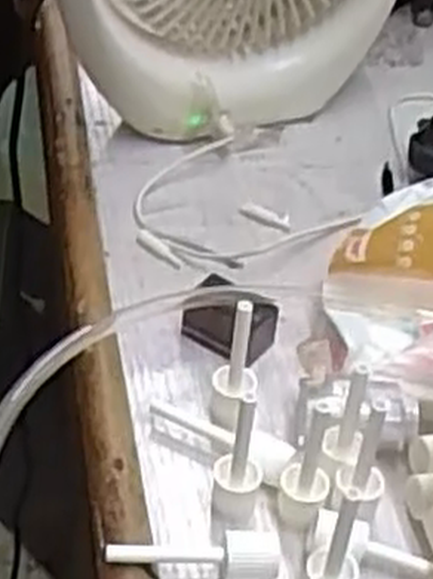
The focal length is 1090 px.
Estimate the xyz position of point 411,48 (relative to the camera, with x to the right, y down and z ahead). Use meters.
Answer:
(0.129, -0.160, 0.732)

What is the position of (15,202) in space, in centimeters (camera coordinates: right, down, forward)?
(-21.5, -9.3, 115.0)

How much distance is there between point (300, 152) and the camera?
63.7 cm

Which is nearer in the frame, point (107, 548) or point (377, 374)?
point (107, 548)

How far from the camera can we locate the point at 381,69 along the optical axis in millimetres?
707

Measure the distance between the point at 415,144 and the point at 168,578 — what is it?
0.30 m

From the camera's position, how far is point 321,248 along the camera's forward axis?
0.57 meters

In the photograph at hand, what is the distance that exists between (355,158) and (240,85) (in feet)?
0.26

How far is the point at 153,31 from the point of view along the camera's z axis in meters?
0.60

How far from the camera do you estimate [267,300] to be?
50.0 centimetres

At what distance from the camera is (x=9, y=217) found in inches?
46.18

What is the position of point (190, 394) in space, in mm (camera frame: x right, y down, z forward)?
(-12, 48, 498)

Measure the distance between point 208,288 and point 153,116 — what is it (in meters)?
0.16

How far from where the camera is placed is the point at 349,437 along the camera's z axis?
0.45 metres

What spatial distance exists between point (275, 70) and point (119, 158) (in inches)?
4.11

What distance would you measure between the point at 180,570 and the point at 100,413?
0.08m

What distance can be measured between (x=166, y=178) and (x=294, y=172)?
75mm

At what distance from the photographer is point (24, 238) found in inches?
46.80

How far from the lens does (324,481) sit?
0.43 meters
